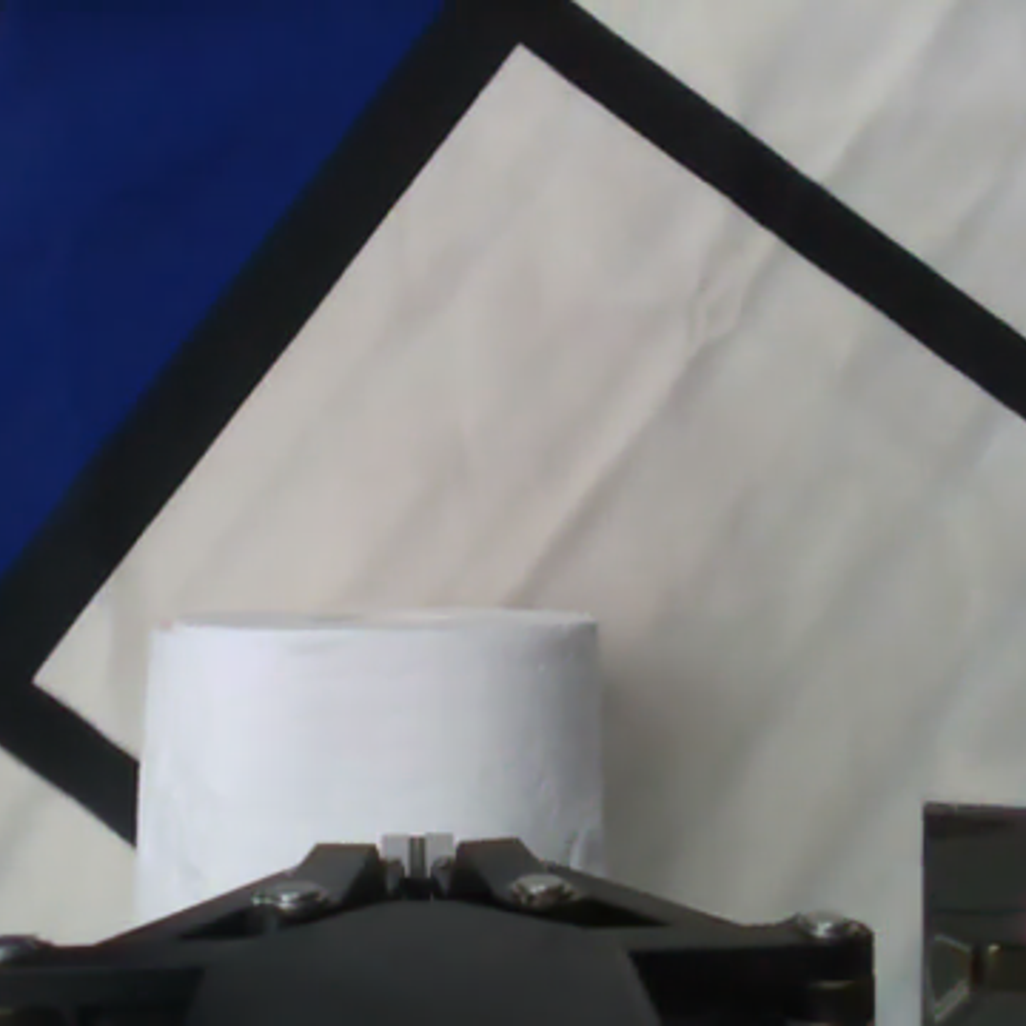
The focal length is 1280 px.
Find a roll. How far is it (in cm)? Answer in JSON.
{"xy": [340, 728], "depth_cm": 28.2}
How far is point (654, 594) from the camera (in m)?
0.391
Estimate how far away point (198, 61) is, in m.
0.391
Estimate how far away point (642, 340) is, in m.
0.394
